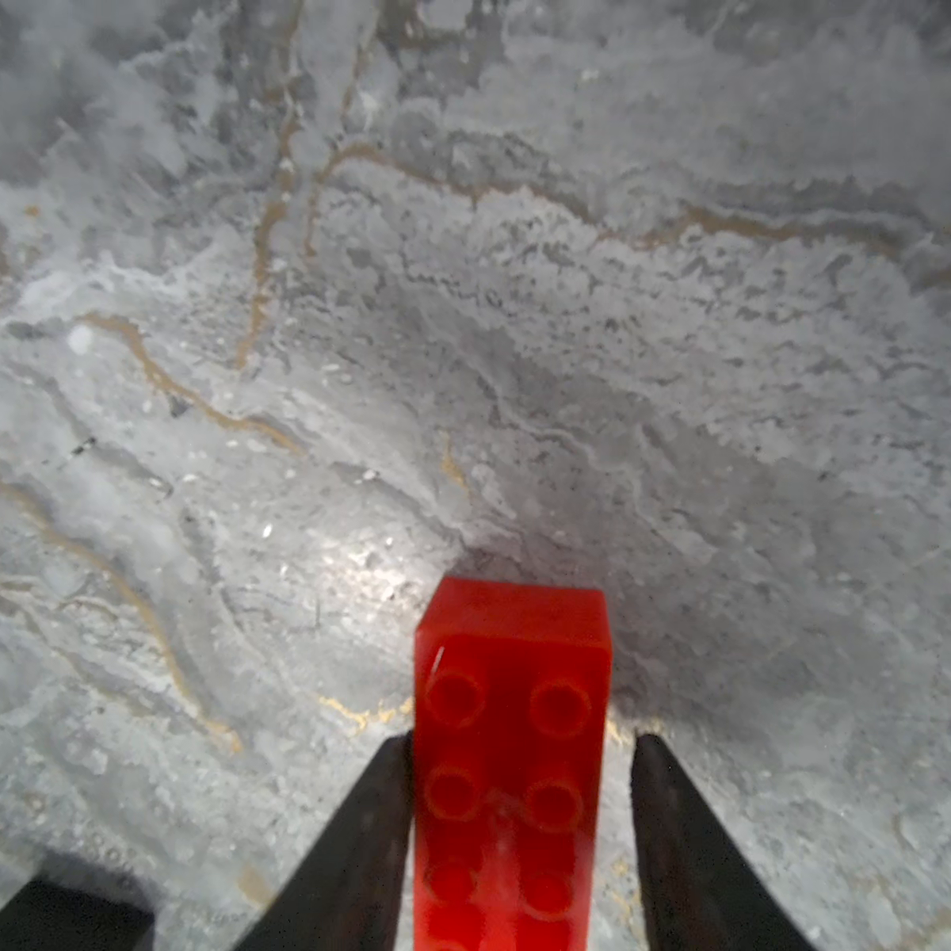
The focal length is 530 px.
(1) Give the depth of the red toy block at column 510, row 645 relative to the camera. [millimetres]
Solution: ~82 mm.
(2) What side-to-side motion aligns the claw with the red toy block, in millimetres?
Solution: Left by 3 mm.
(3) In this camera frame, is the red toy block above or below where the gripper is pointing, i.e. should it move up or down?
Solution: Up.
